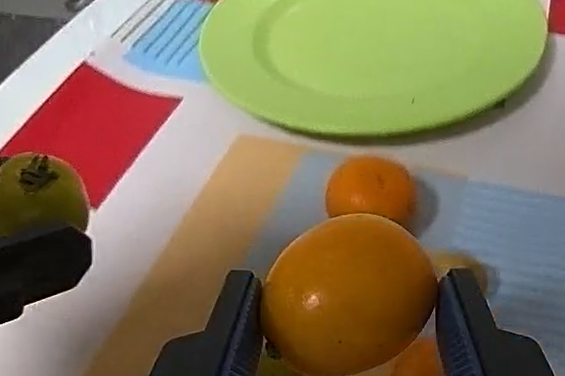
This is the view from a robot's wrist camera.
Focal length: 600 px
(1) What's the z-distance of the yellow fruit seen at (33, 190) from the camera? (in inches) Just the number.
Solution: 5.1
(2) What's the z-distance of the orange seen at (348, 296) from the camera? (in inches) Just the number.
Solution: 4.2
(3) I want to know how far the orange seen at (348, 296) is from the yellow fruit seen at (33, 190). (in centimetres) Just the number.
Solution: 8.0
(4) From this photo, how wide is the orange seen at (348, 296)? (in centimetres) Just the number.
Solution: 3.4
